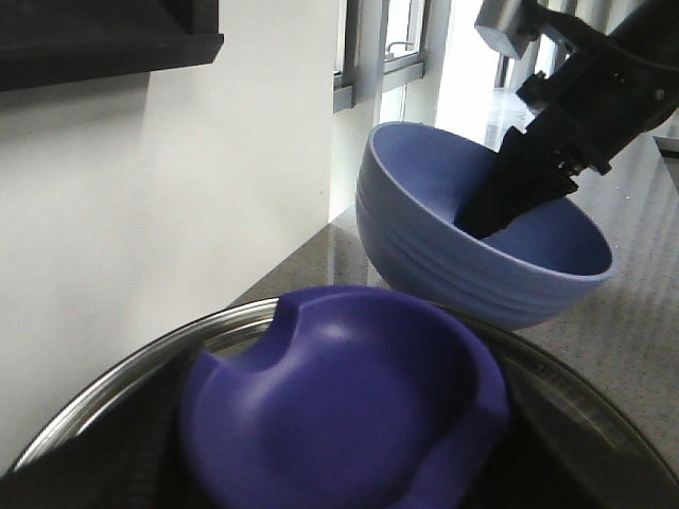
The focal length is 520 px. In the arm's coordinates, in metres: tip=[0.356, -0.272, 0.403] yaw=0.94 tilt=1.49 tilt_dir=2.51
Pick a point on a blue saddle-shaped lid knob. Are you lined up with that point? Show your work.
Blue saddle-shaped lid knob: pixel (340, 403)
Where the gripper would land if lowered vertically: (338, 381)
Error right in the picture ≈ 0.000 m
Error up in the picture ≈ -0.016 m
Picture right, in the arm's axes = (cos(yaw), sin(yaw)) = (cos(0.94), sin(0.94)) = (0.590, 0.808)
Picture up, in the arm's axes = (-sin(yaw), cos(yaw)) = (-0.808, 0.590)
Move = error right · picture right + error up · picture up = 0.000 · (0.590, 0.808) + (-0.016) · (-0.808, 0.590) = (0.013, -0.009) m
Target = tip + move = (0.356, -0.272) + (0.013, -0.009) = (0.369, -0.281) m
Length of the move = √(0.013² + (-0.009)²) = 0.016 m
Lined up (within 0.02 m)? 0.016 < 0.02, so yes
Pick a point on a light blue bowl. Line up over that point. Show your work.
Light blue bowl: pixel (467, 256)
Where the gripper would land if lowered vertically: (338, 381)
Error right in the picture ≈ 0.062 m
Error up in the picture ≈ 0.125 m
Picture right, in the arm's axes = (cos(yaw), sin(yaw)) = (cos(0.94), sin(0.94)) = (0.590, 0.808)
Picture up, in the arm's axes = (-sin(yaw), cos(yaw)) = (-0.808, 0.590)
Move = error right · picture right + error up · picture up = 0.062 · (0.590, 0.808) + 0.125 · (-0.808, 0.590) = (-0.064, 0.124) m
Target = tip + move = (0.356, -0.272) + (-0.064, 0.124) = (0.292, -0.148) m
Length of the move = √((-0.064)² + 0.124²) = 0.140 m
Already lined up (within 0.02 m)? 0.140 ≥ 0.02, so no
